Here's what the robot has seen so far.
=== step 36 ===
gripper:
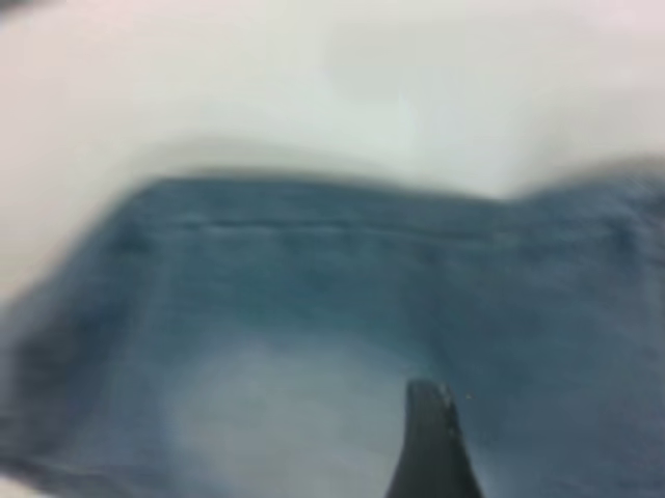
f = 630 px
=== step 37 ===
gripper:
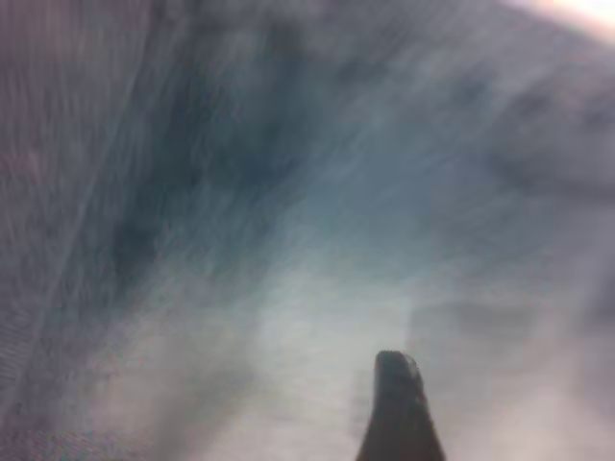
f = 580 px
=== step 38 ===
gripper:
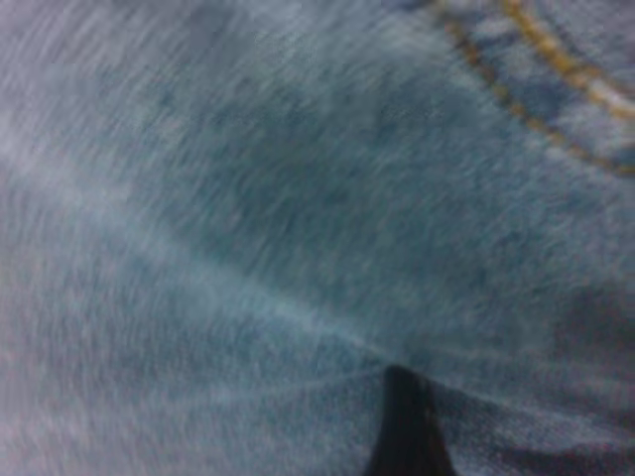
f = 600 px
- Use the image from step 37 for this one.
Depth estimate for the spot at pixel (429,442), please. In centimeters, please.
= 9.0
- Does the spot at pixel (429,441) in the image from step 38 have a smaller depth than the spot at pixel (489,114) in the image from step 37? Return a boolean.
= true
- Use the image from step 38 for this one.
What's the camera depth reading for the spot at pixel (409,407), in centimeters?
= 10.3
